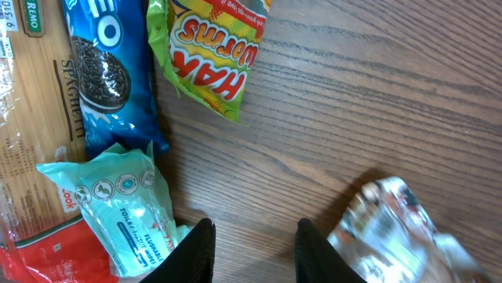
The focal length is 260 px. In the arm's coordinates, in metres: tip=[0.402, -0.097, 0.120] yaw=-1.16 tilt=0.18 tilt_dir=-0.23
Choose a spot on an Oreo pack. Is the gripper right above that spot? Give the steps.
Oreo pack: at (107, 27)
Going straight down, the gripper lands at: (235, 135)
Error right in the image: about -0.077 m
Error up in the image: about 0.078 m
Image right, in the arm's axes = (cos(yaw), sin(yaw)) = (cos(-1.16), sin(-1.16)) = (0.399, -0.917)
Image up, in the arm's axes = (-sin(yaw), cos(yaw)) = (0.917, 0.399)
Move = error right * image right + error up * image up = -0.077 * (0.399, -0.917) + 0.078 * (0.917, 0.399) = (0.041, 0.102) m
Target = tip + move = (0.402, -0.097) + (0.041, 0.102) = (0.443, 0.005) m
Distance to move = sqrt(0.041^2 + 0.102^2) = 0.110 m
Lined up (within 0.02 m)? 0.110 >= 0.02, so no
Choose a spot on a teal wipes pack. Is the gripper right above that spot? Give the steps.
Teal wipes pack: at (114, 183)
Going straight down, the gripper lands at: (235, 135)
Error right in the image: about -0.084 m
Error up in the image: about -0.019 m
Image right, in the arm's axes = (cos(yaw), sin(yaw)) = (cos(-1.16), sin(-1.16)) = (0.399, -0.917)
Image up, in the arm's axes = (-sin(yaw), cos(yaw)) = (0.917, 0.399)
Move = error right * image right + error up * image up = -0.084 * (0.399, -0.917) + (-0.019) * (0.917, 0.399) = (-0.051, 0.069) m
Target = tip + move = (0.402, -0.097) + (-0.051, 0.069) = (0.351, -0.028) m
Distance to move = sqrt((-0.051)^2 + 0.069^2) = 0.086 m
Lined up (within 0.02 m)? 0.086 >= 0.02, so no
